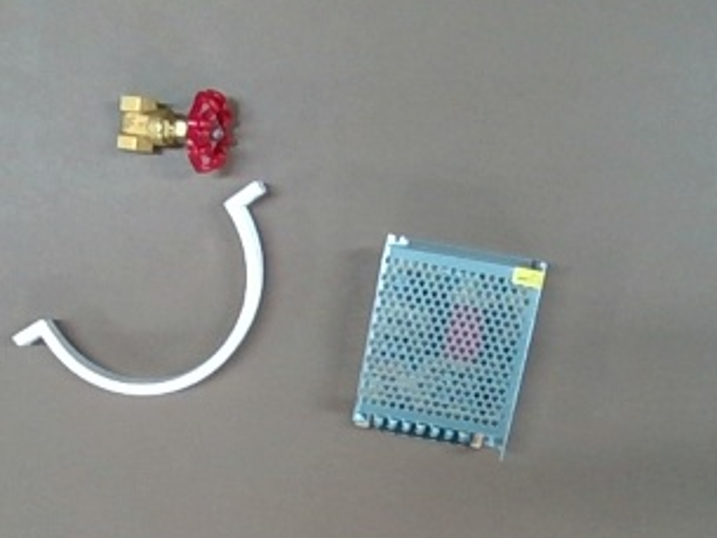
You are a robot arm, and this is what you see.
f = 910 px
How far does the camera sit from the spot at 682,85?
61 centimetres
i need the depth for the spot at 266,88
61 centimetres
Range to the spot at 29,151?
62 centimetres
how far is it the spot at 527,370 to the spot at 132,118
31 centimetres
For this image, determine the depth of the spot at 287,266.
62 centimetres
Could you estimate how far the spot at 132,118 is from the camera?
59 centimetres
